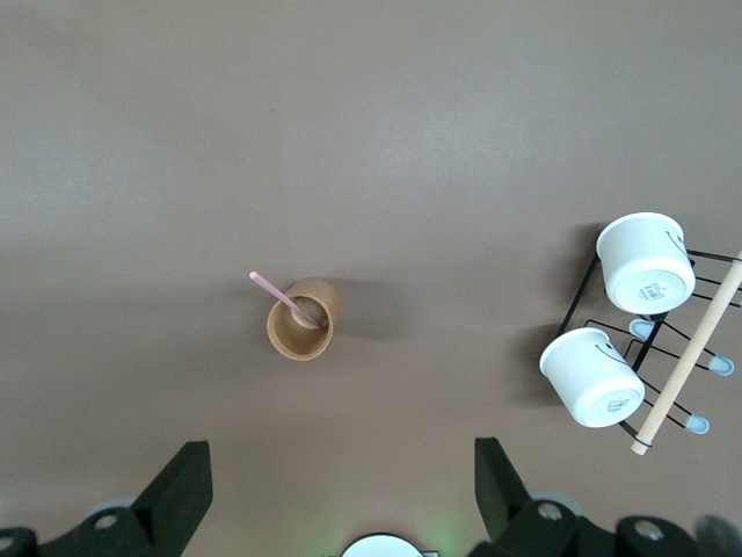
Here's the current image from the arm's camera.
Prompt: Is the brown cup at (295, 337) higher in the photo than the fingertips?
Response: Yes.

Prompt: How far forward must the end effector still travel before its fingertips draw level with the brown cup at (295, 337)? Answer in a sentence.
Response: Moving straight along its axis, the tool tip reaches the level of the brown cup at (295, 337) after 16.6 in.

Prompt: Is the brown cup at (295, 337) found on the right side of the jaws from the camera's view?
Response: no

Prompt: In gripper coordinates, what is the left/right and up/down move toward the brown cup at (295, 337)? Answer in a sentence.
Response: Move the gripper 3.5 in to the left and 2.5 in down.

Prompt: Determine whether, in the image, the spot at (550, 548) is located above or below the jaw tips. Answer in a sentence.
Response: In the image, the spot at (550, 548) is below the jaw tips.

